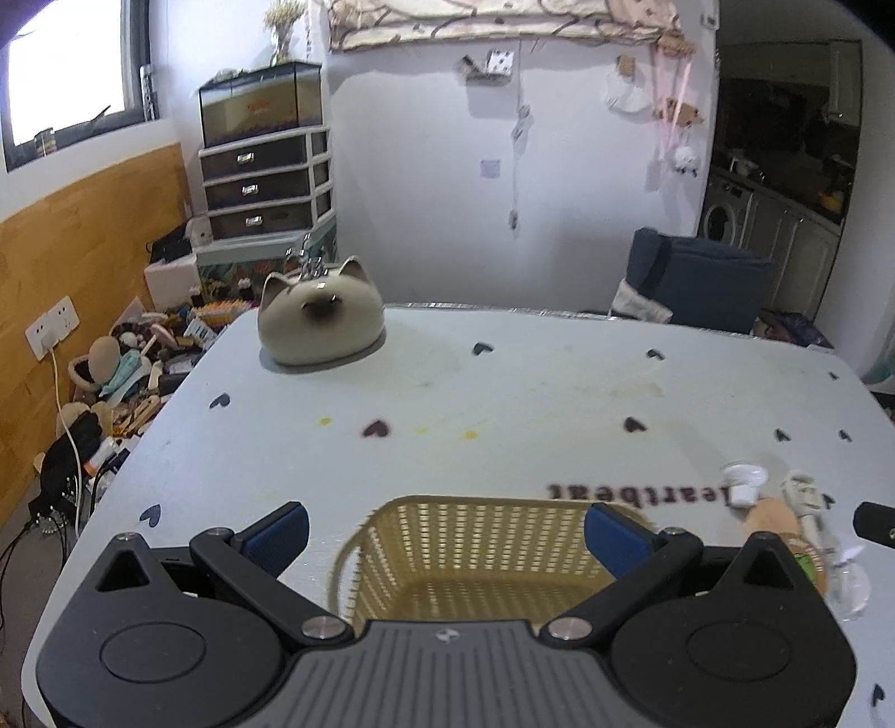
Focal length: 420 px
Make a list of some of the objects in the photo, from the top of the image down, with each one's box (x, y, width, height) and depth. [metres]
- white wall socket: [486, 50, 29, 27], 0.837 m
- glass fish tank: [199, 62, 124, 86], 0.797 m
- black drawer cabinet: [201, 136, 106, 45], 0.878 m
- black drawer cabinet: [205, 169, 105, 41], 0.940 m
- white washing machine: [700, 175, 53, 73], 2.264 m
- black drawer cabinet: [210, 201, 103, 39], 0.993 m
- dark blue chair: [626, 228, 146, 106], 0.769 m
- cat-shaped tissue box: [258, 257, 126, 109], 0.518 m
- beige plastic basket: [328, 496, 285, 135], 0.310 m

